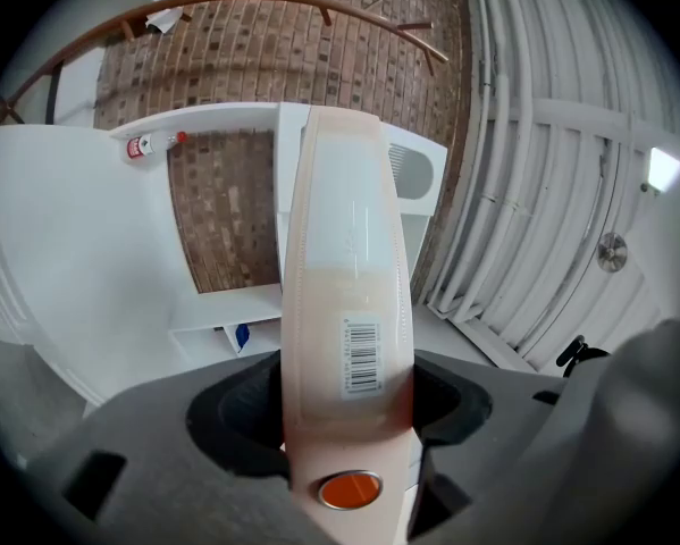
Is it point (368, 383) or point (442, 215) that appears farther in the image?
point (442, 215)

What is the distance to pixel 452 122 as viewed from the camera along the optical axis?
0.798m

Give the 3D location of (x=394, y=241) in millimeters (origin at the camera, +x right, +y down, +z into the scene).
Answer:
(28, -16, 85)

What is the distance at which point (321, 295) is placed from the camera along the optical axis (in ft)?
0.238

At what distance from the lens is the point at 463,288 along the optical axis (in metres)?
1.360

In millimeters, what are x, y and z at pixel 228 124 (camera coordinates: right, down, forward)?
(-383, -502, 411)

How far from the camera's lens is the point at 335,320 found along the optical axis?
70mm

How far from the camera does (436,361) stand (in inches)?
2.49

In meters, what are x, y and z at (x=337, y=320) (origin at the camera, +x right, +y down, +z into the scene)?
(-0.001, 0.020, 0.070)

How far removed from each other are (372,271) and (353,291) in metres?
0.013

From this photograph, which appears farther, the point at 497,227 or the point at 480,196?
the point at 480,196

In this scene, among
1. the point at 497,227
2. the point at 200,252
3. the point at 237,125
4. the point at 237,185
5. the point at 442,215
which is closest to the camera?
the point at 237,125

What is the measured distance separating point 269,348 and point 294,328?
903mm

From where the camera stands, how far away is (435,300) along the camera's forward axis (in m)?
1.461

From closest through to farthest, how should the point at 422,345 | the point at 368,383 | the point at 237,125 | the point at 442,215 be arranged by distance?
the point at 368,383, the point at 237,125, the point at 442,215, the point at 422,345

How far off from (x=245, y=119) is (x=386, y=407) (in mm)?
713

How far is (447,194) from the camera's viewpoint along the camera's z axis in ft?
3.641

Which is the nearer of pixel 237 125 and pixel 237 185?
pixel 237 125

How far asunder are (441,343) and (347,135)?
1719mm

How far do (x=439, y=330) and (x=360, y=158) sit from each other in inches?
70.81

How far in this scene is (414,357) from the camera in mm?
72

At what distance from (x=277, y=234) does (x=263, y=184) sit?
340 millimetres

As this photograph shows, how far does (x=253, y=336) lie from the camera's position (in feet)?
2.835
